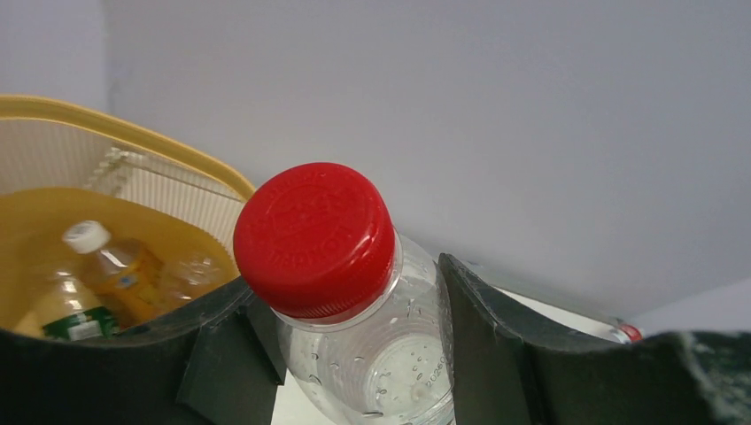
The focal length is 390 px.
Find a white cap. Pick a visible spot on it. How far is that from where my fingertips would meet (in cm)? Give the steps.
Where the fingertips would meet: pixel (368, 259), depth ≈ 14.9 cm
White cap: pixel (87, 236), depth ≈ 37.0 cm
Forward = object depth - fingertip depth = 37.0 - 14.9 = 22.1 cm
Right of the fingertips ≈ -28.1 cm
Down from the fingertips ≈ 0.3 cm
Distance = √(forward² + right² + down²) = √(22.1² + (-28.1)² + 0.3²) = 35.8 cm
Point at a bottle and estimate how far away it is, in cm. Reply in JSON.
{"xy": [120, 267], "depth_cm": 38.9}
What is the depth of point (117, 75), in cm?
51.5
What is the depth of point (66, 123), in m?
0.30
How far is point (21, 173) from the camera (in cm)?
32.3
